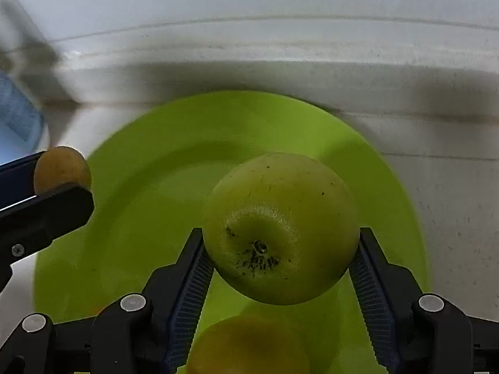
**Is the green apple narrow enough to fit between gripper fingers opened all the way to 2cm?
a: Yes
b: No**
b

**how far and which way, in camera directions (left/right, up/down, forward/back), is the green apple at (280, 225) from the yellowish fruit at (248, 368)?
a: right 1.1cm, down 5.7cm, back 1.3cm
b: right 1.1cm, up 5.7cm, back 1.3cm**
b

